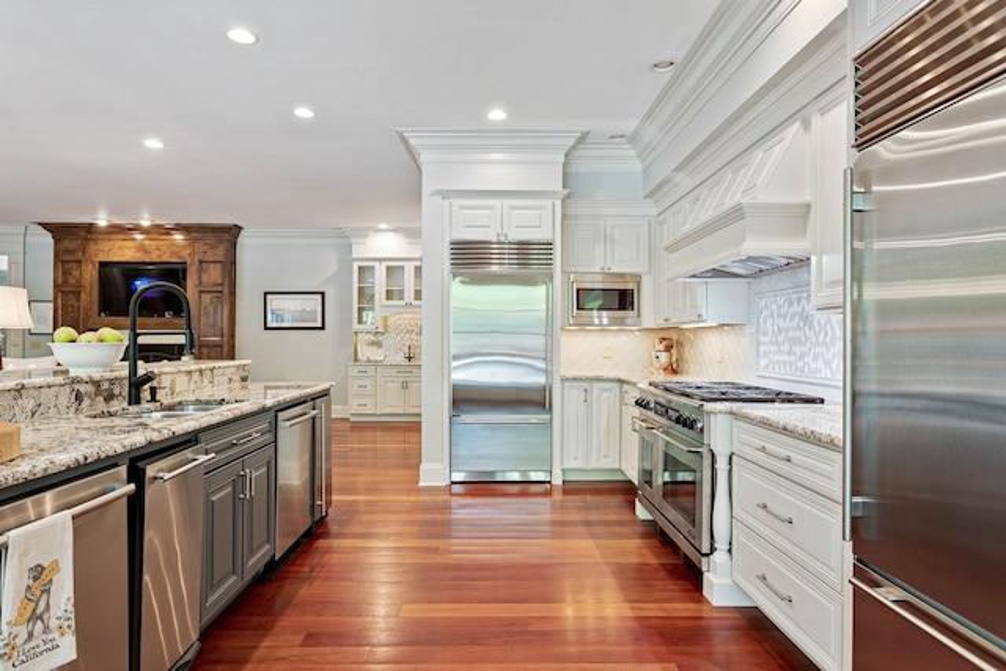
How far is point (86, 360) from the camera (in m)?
2.598
